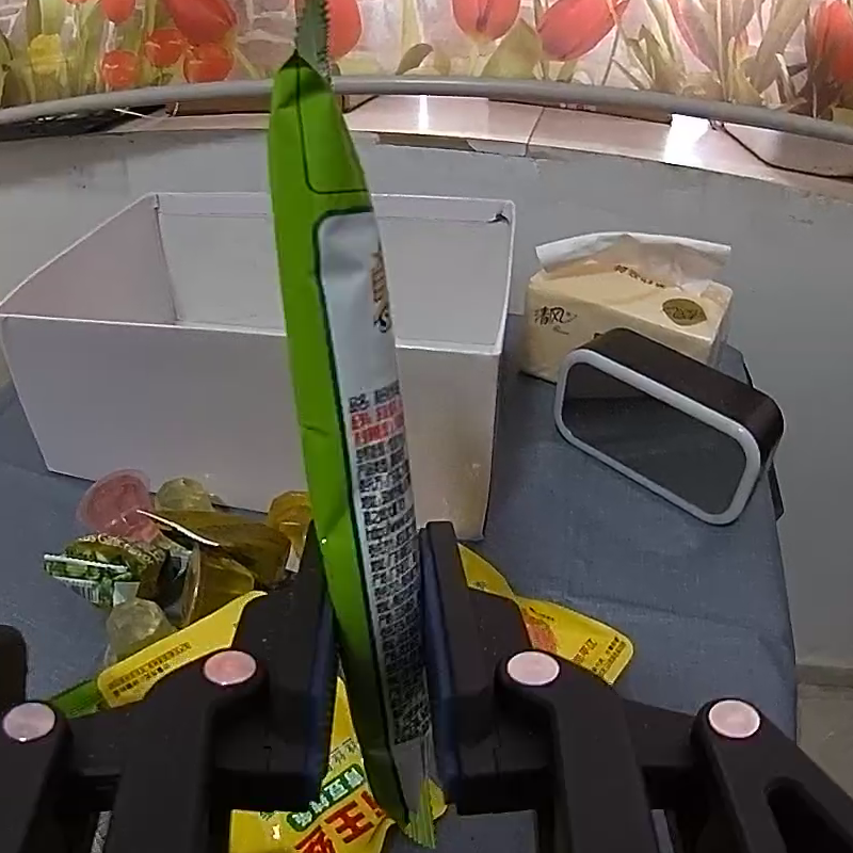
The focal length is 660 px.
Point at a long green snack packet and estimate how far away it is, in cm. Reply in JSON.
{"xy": [341, 341], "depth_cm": 8.9}
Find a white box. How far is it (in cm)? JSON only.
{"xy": [146, 345], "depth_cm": 31.8}
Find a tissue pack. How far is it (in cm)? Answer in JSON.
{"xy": [655, 288], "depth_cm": 41.0}
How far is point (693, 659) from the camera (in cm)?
26.8
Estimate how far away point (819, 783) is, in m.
0.051
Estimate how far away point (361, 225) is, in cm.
8.7
